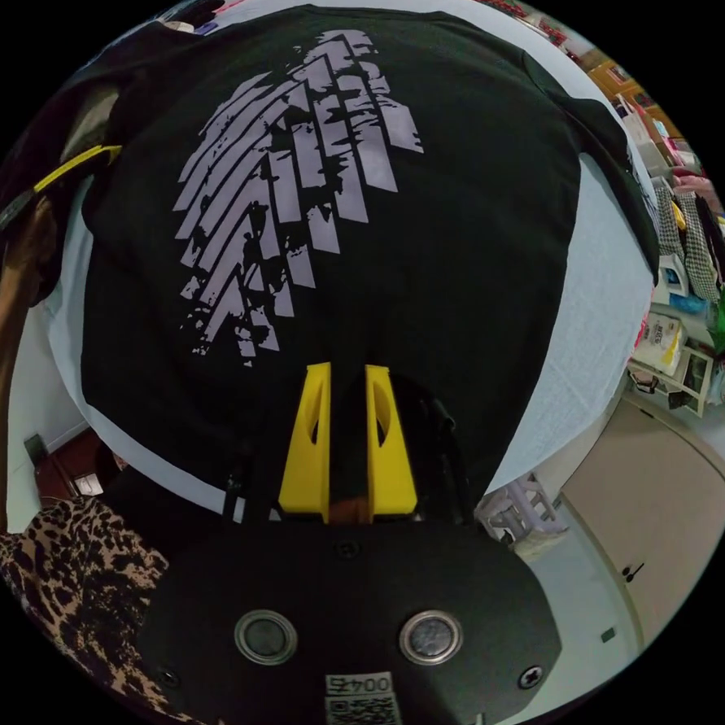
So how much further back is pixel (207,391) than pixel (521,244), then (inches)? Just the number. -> 1.5
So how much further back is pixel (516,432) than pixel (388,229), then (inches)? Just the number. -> 1.8
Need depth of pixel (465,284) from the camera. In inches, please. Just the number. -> 6.3
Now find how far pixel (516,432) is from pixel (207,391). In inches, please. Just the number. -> 12.3
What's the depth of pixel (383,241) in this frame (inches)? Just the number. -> 6.1
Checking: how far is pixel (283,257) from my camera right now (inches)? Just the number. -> 6.2
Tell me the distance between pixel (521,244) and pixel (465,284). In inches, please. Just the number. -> 2.7
